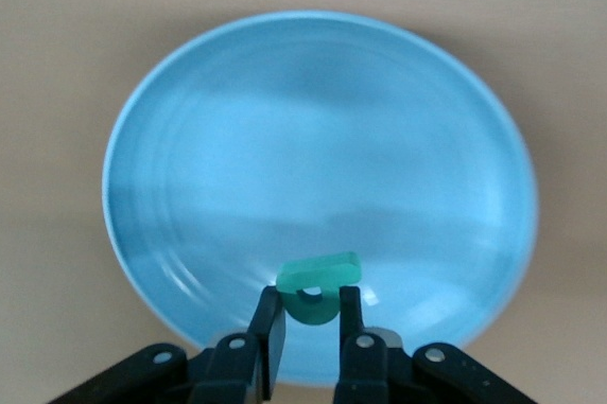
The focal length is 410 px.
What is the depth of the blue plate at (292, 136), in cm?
18.6
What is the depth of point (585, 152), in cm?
20.2
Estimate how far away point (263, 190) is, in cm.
21.2
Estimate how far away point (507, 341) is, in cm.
24.9
